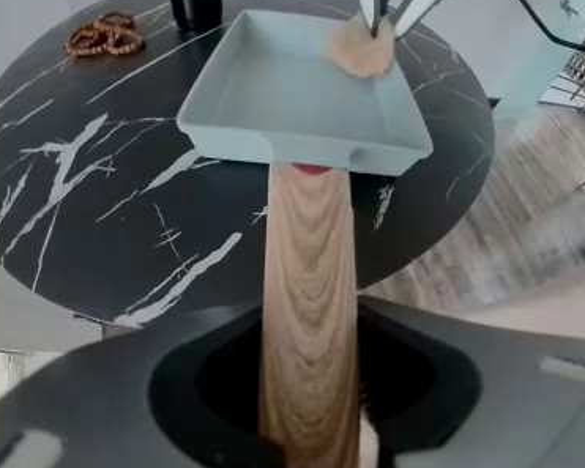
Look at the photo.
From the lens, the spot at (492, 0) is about 0.568 m away.
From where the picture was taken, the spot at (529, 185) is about 1.077 m away.
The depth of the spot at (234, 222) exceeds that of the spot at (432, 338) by 0.078 m.
